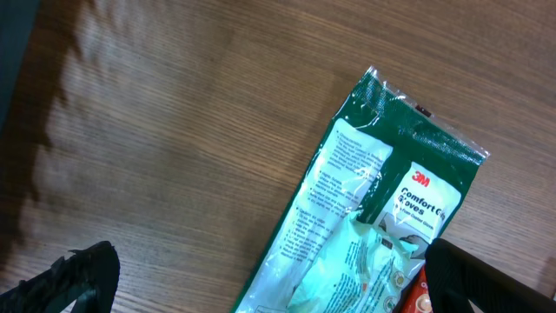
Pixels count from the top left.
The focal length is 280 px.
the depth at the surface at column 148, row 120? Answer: ~21.7 cm
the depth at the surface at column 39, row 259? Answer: ~21.1 cm
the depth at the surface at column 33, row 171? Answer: ~20.8 cm
